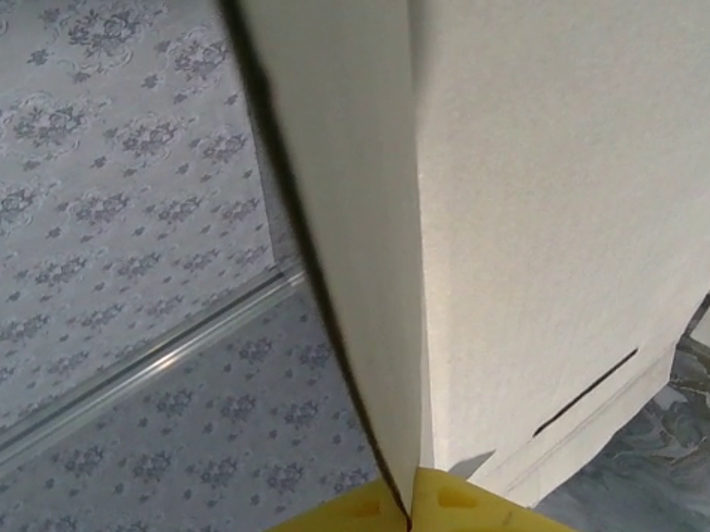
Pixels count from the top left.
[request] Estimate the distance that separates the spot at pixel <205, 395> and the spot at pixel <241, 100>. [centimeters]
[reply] Roughly 43.2 cm
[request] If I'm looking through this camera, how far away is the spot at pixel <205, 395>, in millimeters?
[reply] Roughly 823 mm
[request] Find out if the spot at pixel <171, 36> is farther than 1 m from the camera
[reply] Nope
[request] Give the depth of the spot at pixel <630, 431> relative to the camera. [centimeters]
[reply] Roughly 31.5 cm
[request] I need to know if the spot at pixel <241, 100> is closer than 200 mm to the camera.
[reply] Nope
